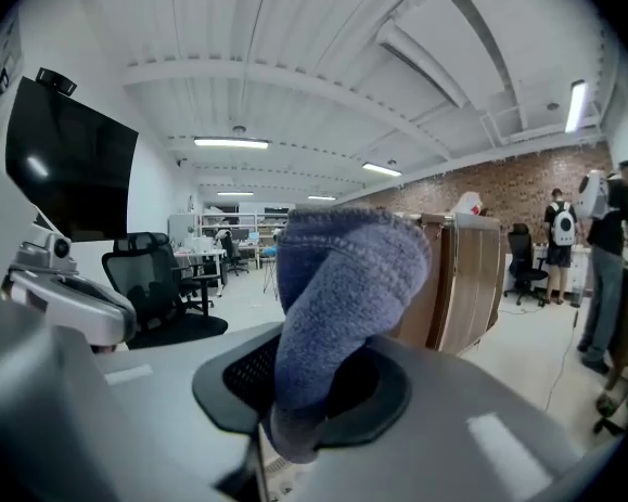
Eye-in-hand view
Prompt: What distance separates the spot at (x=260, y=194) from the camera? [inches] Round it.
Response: That's 178 inches.

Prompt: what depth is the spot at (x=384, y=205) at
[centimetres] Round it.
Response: I'd estimate 472 centimetres.

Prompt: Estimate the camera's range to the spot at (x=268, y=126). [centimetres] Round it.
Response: I'd estimate 222 centimetres.

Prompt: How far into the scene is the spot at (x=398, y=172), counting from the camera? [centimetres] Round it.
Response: The camera is 339 centimetres from the spot at (x=398, y=172).

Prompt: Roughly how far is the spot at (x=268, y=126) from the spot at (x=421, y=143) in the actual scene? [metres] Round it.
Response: Roughly 2.98 metres in a straight line.

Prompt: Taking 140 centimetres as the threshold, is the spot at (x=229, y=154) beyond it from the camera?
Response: yes

